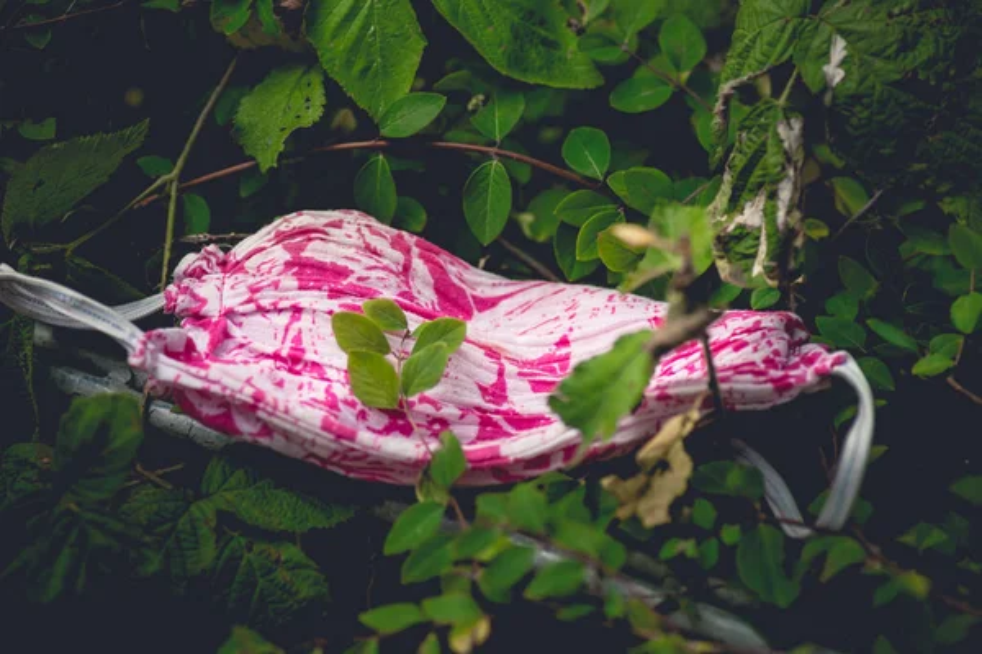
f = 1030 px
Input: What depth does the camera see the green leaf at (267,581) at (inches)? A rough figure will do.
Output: Somewhere near 11 in.
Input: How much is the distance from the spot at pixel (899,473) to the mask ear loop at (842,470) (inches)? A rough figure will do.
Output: That's roughly 2 in.
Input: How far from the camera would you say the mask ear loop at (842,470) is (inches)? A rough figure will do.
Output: Estimated at 10 in.
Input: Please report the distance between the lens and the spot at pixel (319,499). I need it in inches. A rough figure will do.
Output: Close to 11 in.
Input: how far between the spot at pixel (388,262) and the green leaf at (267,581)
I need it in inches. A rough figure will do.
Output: The distance is about 4 in.
